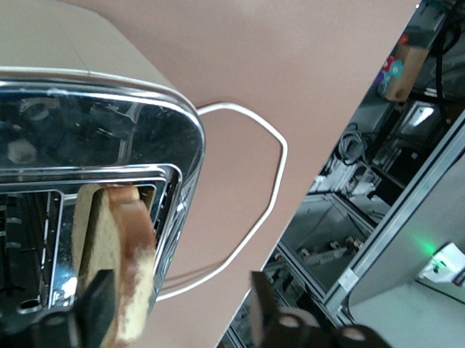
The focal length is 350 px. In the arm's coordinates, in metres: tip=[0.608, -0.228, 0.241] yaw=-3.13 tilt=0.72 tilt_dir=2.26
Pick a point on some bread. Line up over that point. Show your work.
Bread: at (121, 272)
Spot straight below the gripper: (158, 240)
Error right in the picture: about -0.023 m
Error up in the picture: about -0.007 m
Picture right, in the arm's axes = (cos(yaw), sin(yaw)) = (cos(-3.13), sin(-3.13)) = (-1.000, -0.012)
Picture up, in the arm's axes = (-sin(yaw), cos(yaw)) = (0.012, -1.000)
Move = error right * picture right + error up * picture up = -0.023 * (-1.000, -0.012) + (-0.007) * (0.012, -1.000) = (0.023, 0.007) m
New position = tip + move = (0.608, -0.228) + (0.023, 0.007) = (0.631, -0.221) m
Distance to move = sqrt(0.023^2 + 0.007^2) = 0.024 m
Lined up already (within 0.02 m)? 0.024 >= 0.02, so no
